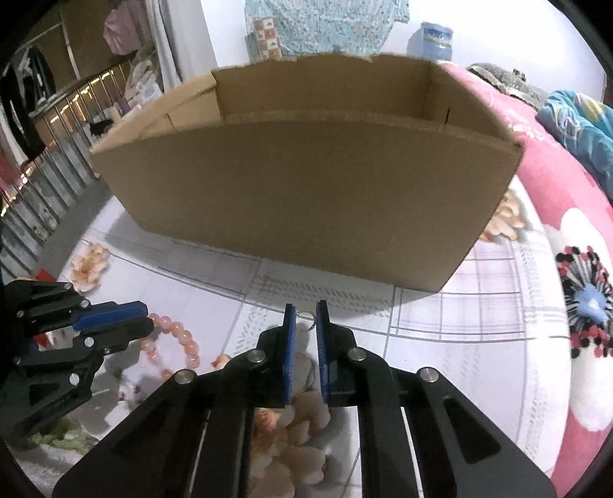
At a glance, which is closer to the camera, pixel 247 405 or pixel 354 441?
pixel 247 405

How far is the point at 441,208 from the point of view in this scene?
0.081 m

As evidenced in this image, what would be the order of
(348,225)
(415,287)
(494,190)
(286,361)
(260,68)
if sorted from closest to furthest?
1. (494,190)
2. (286,361)
3. (348,225)
4. (415,287)
5. (260,68)

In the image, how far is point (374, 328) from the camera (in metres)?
0.130

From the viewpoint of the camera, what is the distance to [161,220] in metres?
0.171

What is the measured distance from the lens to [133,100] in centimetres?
108.6

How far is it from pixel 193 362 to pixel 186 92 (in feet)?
0.957

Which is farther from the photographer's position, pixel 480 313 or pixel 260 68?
pixel 260 68

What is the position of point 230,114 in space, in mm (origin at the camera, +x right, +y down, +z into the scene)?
(-107, -198, 285)

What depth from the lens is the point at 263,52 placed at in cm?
137.8

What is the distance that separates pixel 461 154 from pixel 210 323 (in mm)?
164

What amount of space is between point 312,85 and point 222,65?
68.29 inches

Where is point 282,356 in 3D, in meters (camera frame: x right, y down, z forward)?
(-0.009, 0.043, 0.089)

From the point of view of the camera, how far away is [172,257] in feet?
0.603

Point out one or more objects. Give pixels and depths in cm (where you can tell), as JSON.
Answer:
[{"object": "big brown cardboard box", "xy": [306, 184], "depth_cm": 9.4}, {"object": "flowery tablecloth", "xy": [479, 325], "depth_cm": 11.1}, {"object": "pink bead bracelet", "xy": [180, 337]}]

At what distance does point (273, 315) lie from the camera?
0.472ft

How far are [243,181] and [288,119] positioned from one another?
4.3 centimetres

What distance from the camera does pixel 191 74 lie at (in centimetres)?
124.7
